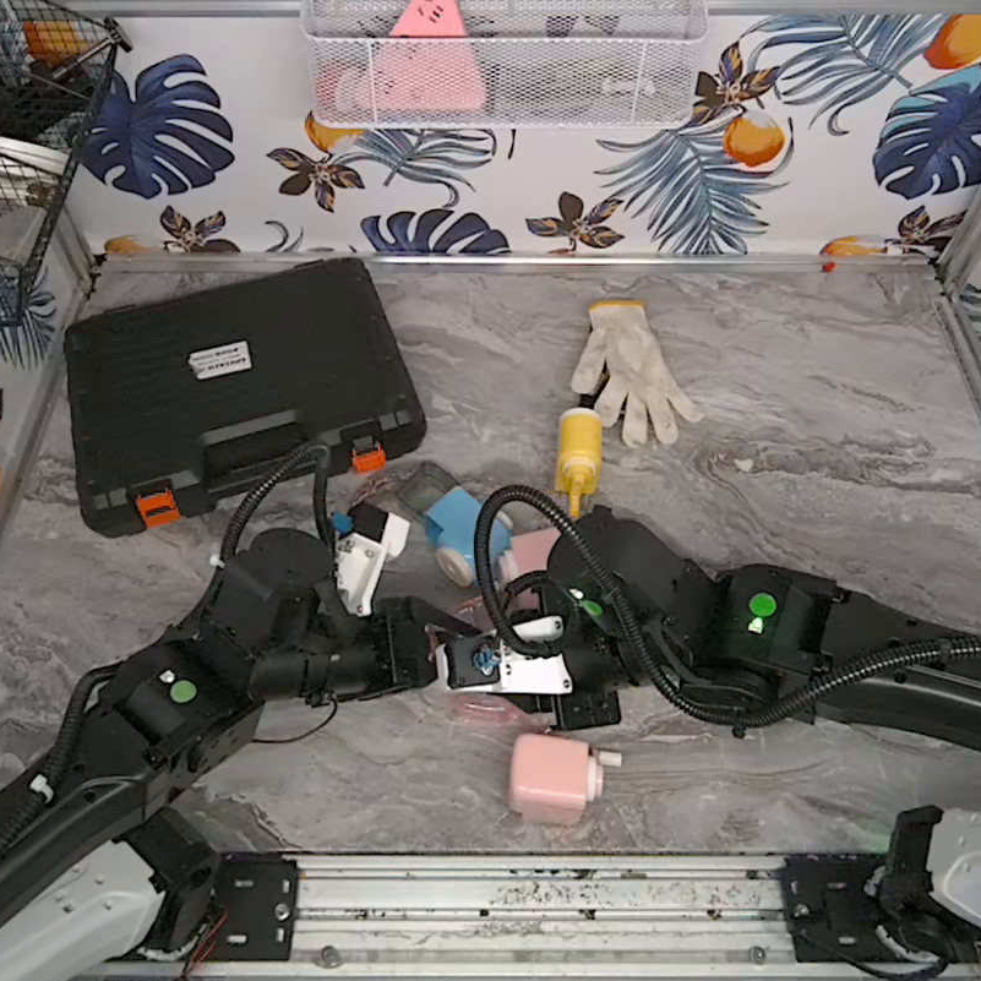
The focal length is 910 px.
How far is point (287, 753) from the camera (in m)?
0.846
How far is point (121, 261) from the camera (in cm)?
128.7
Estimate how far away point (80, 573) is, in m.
0.965
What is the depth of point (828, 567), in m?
0.967
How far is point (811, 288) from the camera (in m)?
1.226
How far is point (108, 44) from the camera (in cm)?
94.9
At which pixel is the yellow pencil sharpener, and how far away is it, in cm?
(579, 463), 95.8 cm
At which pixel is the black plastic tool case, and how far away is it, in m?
(183, 397), 1.015 m
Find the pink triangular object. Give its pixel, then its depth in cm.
(428, 63), 92.3 cm
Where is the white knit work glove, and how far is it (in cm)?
(639, 385), 108.2 cm
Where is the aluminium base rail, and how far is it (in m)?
(668, 916), 0.773 m
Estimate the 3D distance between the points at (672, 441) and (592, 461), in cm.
14.9
